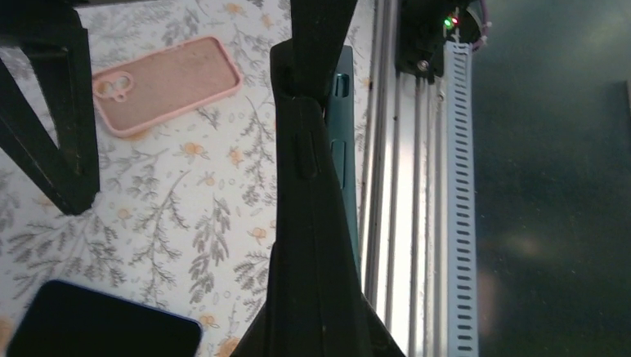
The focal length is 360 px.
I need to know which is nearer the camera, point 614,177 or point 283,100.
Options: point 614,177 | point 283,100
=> point 283,100
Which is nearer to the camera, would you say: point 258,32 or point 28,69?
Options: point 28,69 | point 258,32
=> point 28,69
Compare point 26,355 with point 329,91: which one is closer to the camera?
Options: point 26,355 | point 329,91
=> point 329,91
